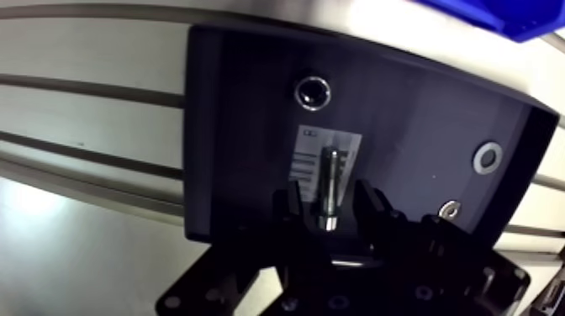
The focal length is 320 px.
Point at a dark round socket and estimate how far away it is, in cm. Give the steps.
Pixel: (313, 92)
Edges: (294, 93), (330, 93)
Apparent span = 330 − 294 = 36 px
True span ≈ 1.8 cm
Depth = focal length × true span ÷ apparent span = 320 × 1.8 ÷ 36 = 16.0 cm
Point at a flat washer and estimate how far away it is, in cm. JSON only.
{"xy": [489, 157], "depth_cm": 17.5}
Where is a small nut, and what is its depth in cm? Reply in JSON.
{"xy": [451, 209], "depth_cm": 19.8}
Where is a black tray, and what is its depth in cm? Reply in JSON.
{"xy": [234, 126], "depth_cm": 17.7}
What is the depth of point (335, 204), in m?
0.19
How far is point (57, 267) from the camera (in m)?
0.26
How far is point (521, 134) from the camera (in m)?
0.16
